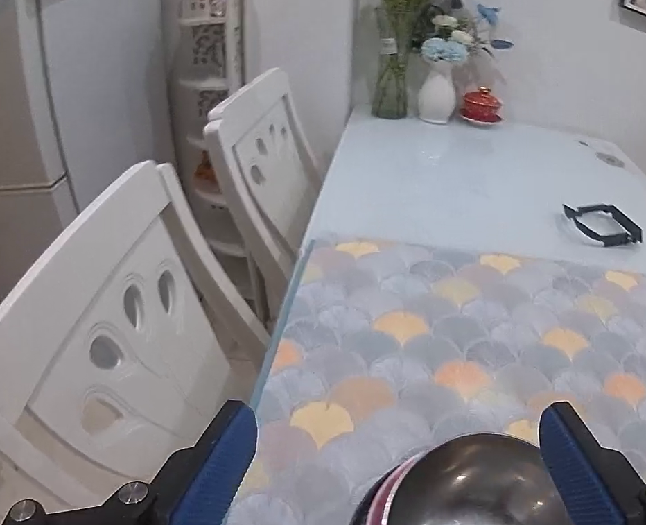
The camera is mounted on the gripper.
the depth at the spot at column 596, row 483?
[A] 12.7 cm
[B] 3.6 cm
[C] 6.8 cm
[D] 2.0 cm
[C] 6.8 cm
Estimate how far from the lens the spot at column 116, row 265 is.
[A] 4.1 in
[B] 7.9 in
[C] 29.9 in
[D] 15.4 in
[D] 15.4 in
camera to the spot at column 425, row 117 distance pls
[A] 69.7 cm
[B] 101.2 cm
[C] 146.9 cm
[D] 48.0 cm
[B] 101.2 cm
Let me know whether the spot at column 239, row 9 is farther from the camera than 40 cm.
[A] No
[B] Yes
[B] Yes
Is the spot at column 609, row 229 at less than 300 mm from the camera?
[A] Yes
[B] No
[B] No
